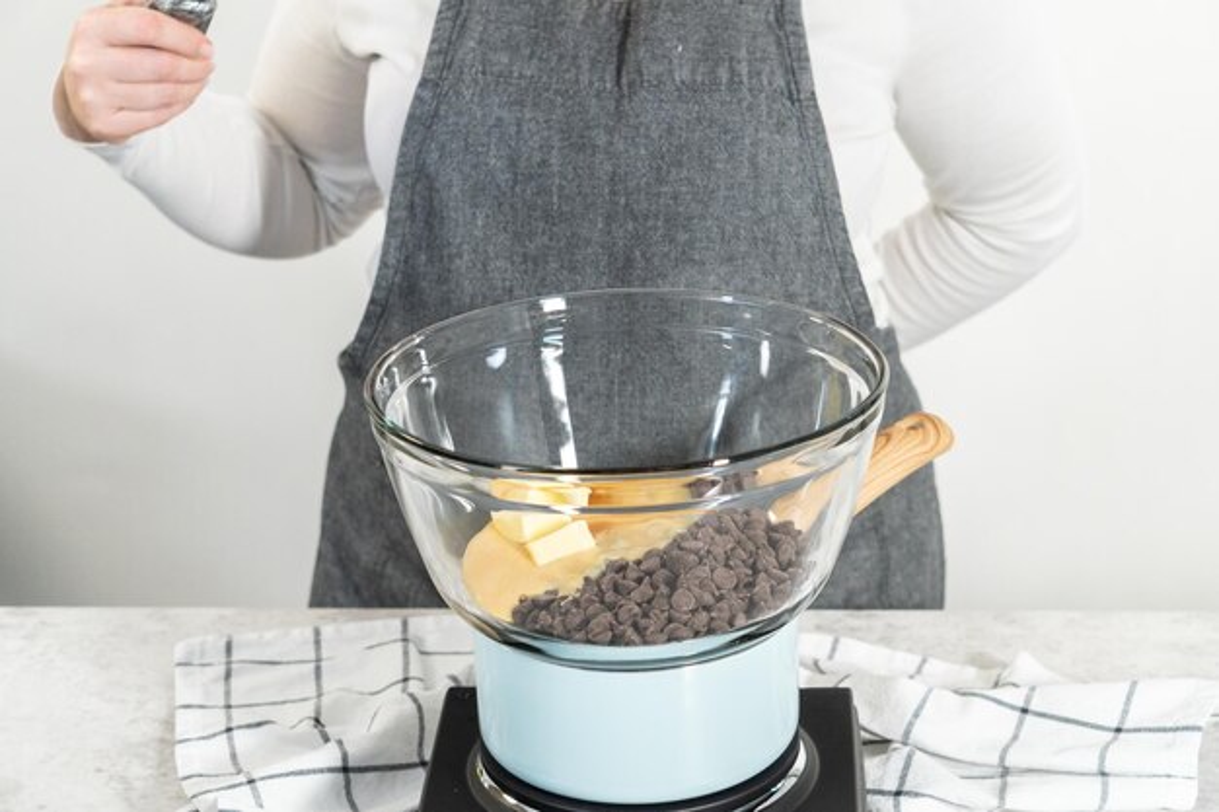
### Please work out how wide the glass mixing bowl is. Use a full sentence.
The real-world width of the glass mixing bowl is close to 0.24 m.

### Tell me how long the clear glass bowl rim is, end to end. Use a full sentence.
The estimated length of the clear glass bowl rim is 0.26 m.

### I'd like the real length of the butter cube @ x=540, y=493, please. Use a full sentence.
The estimated length of the butter cube @ x=540, y=493 is 0.05 m.

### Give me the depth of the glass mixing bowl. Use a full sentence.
From the lens, the glass mixing bowl is about 1.39 m away.

